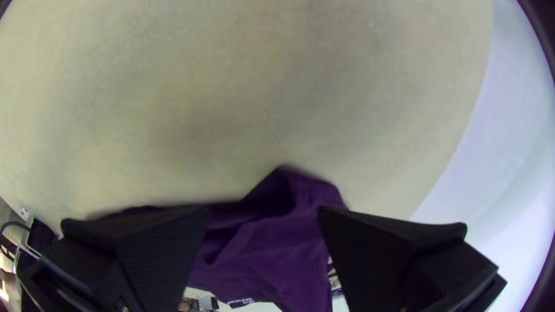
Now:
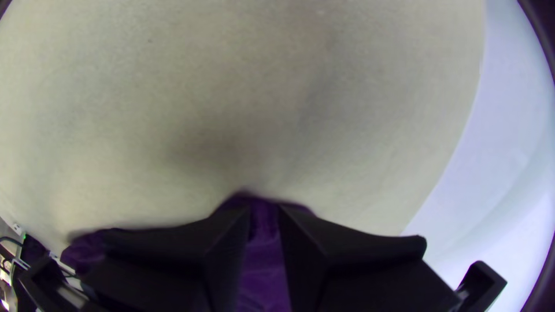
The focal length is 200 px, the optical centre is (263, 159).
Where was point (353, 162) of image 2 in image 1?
[378, 147]
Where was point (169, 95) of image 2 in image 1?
[246, 73]
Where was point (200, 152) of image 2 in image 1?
[260, 128]
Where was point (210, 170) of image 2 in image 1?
[264, 145]
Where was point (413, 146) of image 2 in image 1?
[424, 138]
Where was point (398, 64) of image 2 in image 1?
[420, 69]
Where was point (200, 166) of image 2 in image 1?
[257, 141]
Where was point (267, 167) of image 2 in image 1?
[313, 145]
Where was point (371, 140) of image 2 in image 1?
[393, 129]
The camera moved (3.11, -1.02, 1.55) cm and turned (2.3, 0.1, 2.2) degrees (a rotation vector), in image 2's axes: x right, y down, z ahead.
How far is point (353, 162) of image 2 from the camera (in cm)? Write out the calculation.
Same point in image 1: (378, 147)
Lens distortion: too large to triangulate
Estimated depth: about 13.3 cm
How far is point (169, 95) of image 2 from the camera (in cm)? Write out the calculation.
Same point in image 1: (246, 73)
Lens distortion: too large to triangulate
Estimated depth: about 7.7 cm
